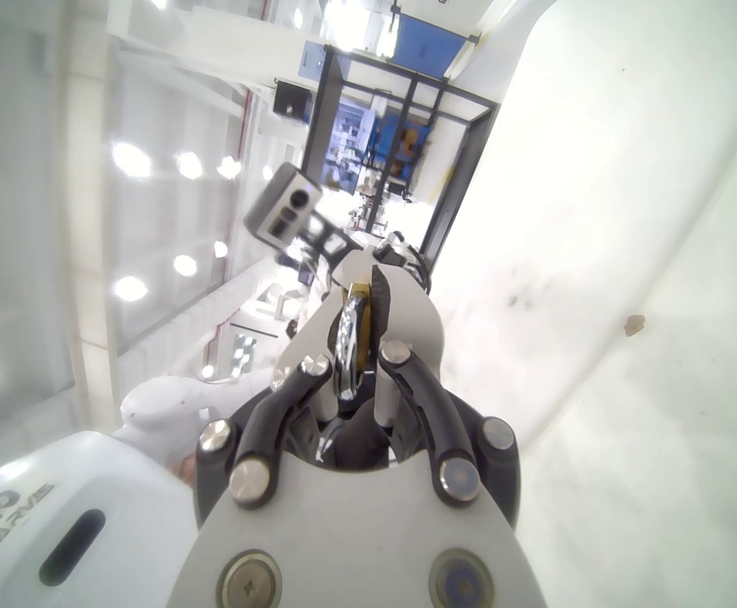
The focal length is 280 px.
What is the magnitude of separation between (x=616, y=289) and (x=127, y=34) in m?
4.078

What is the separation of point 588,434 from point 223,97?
5.168 meters

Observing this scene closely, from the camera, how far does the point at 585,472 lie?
0.162 m

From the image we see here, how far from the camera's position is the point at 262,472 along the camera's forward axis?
6.0 cm

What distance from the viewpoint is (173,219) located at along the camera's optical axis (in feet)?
12.884

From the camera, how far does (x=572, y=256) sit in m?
0.224

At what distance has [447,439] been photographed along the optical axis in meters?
0.066

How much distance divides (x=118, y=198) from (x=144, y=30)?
5.701ft

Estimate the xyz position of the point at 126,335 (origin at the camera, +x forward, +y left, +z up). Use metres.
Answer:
(3.681, 3.051, -0.551)

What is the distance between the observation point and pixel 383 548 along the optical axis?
4.9 centimetres

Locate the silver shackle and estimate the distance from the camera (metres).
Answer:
(348, 339), 0.104 metres

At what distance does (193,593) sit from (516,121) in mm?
537

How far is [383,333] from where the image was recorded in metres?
0.111

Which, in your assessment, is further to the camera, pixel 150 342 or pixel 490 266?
pixel 150 342

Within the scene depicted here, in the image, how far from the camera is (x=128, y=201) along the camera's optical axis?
10.452 feet

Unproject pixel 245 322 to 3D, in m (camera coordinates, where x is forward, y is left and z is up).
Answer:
(5.850, 2.278, -0.573)

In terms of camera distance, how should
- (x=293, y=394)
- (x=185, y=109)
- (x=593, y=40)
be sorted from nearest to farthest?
(x=293, y=394) → (x=593, y=40) → (x=185, y=109)

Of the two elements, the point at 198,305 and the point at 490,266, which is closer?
the point at 490,266
